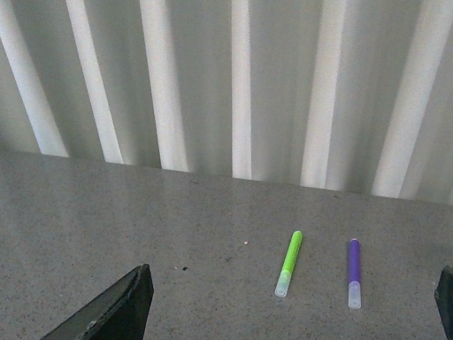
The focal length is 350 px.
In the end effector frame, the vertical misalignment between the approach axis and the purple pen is 10.3 inches down.
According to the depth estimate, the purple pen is 18.5 inches from the camera.
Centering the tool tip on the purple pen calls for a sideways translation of 4.7 inches right.
